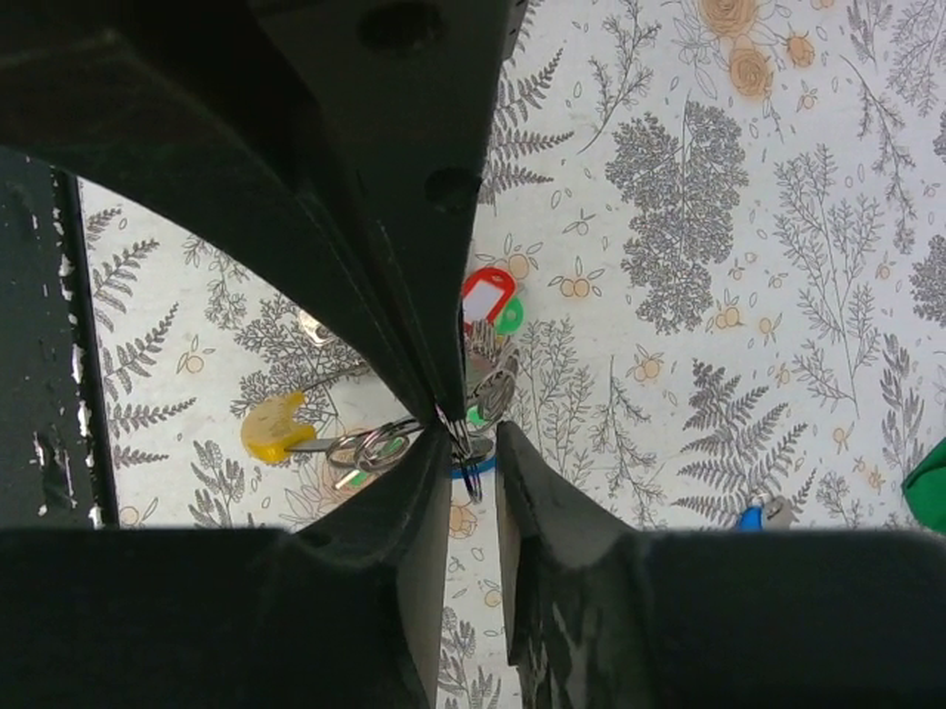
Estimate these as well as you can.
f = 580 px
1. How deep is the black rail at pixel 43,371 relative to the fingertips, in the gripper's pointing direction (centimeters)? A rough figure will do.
7
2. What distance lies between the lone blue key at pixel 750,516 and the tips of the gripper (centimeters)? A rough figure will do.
26
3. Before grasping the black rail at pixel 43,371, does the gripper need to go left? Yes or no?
yes
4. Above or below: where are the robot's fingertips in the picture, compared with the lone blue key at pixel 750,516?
above
